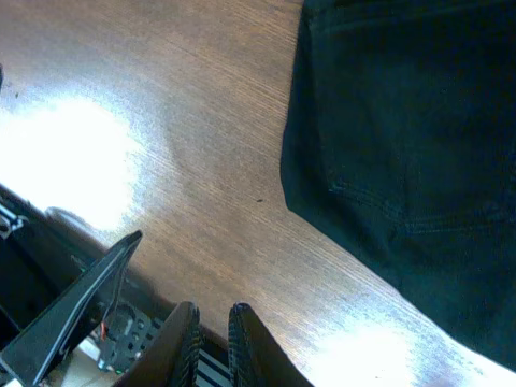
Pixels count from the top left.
| fingertip-to-dark fabric at (x=420, y=159) lateral offset | 0.161 metres to the right |
| TCP to the dark fabric at (x=420, y=159) along tool axis | 0.185 metres |
